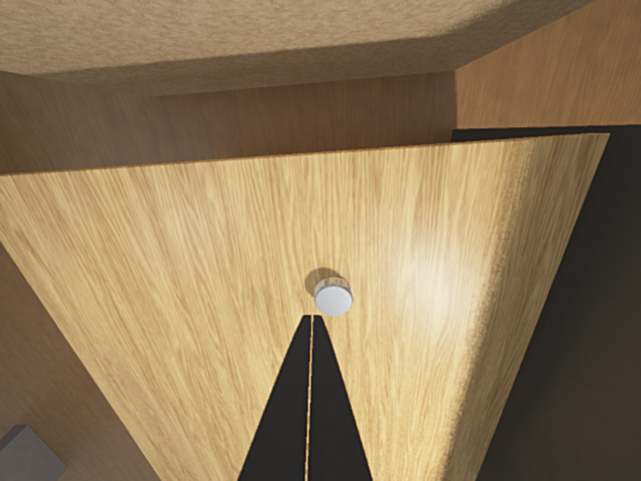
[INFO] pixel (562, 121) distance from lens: 95.8 cm
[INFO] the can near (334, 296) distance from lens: 51.0 cm
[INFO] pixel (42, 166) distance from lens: 110.2 cm
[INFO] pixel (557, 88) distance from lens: 91.3 cm
